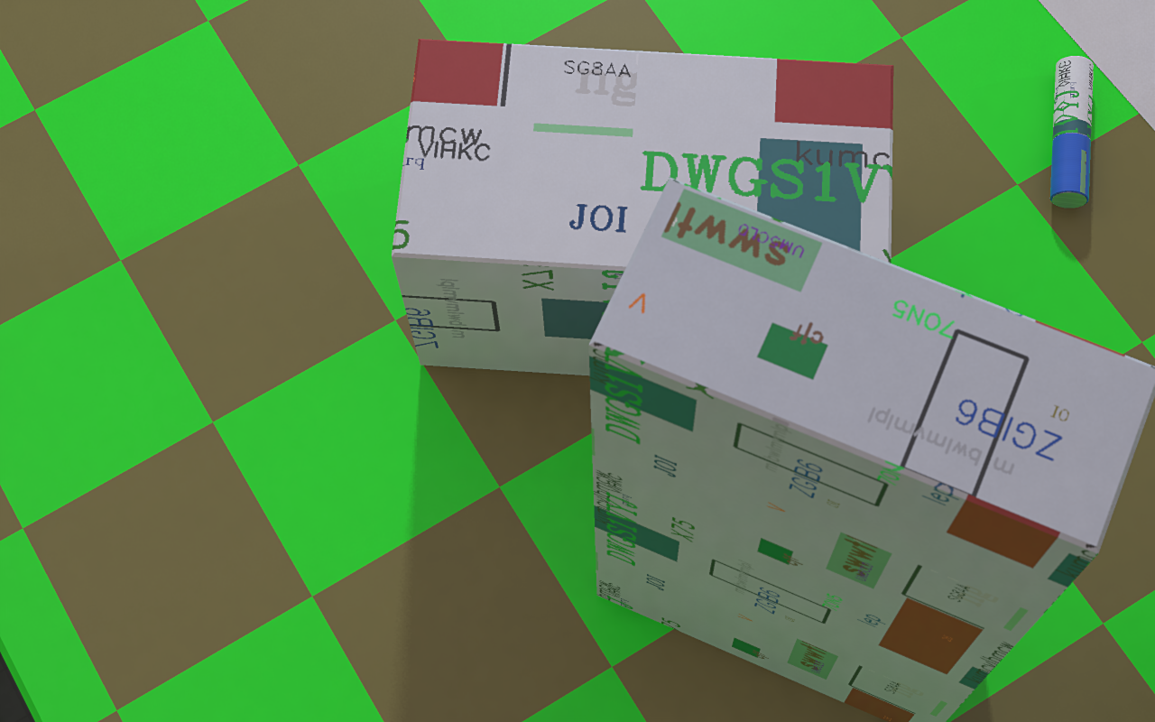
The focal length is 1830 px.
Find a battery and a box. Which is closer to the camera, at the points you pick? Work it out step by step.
Battery: at (1072, 132), depth: about 51.3 cm
Box: at (590, 170), depth: about 44.2 cm
Depths: 44.2 < 51.3
Closer to the camera: box
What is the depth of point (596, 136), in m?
0.445
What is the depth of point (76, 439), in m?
0.495
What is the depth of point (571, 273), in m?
0.437
